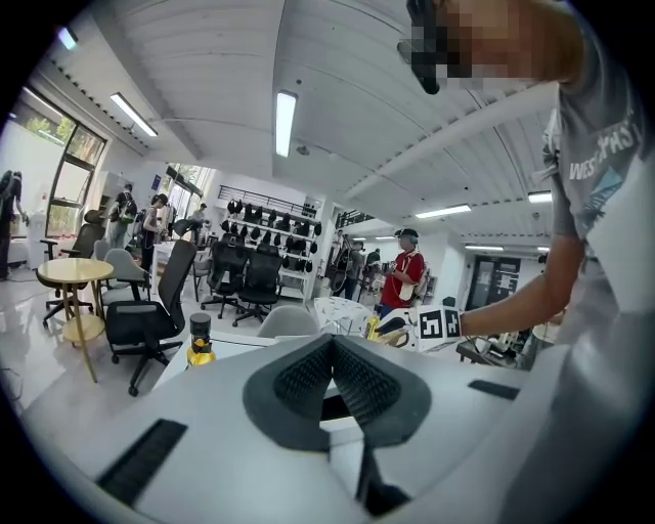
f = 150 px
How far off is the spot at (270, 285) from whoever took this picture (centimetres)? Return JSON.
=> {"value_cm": 230.2}
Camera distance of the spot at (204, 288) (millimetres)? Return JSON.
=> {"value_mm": 2460}
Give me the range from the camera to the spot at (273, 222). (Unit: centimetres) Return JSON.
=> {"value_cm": 305.2}
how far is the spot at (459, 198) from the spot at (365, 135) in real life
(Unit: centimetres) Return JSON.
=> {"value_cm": 227.0}
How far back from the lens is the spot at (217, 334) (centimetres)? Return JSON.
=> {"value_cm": 46.2}
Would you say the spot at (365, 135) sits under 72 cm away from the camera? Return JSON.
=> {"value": false}
